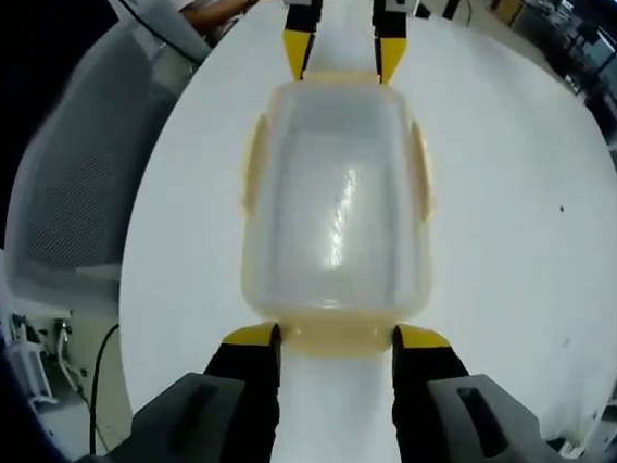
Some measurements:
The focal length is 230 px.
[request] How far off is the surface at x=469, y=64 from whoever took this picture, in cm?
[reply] Looks like 24.6cm.
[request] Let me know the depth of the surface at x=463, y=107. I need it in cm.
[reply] Maybe 22.2cm.
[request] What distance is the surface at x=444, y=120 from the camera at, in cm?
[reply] I'd estimate 21.8cm.
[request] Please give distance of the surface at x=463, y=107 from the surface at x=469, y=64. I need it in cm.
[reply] Straight line: 14.7cm.
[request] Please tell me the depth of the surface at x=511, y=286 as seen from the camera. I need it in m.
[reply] The surface at x=511, y=286 sits about 0.169m away.
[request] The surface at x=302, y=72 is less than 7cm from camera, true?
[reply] Nope.
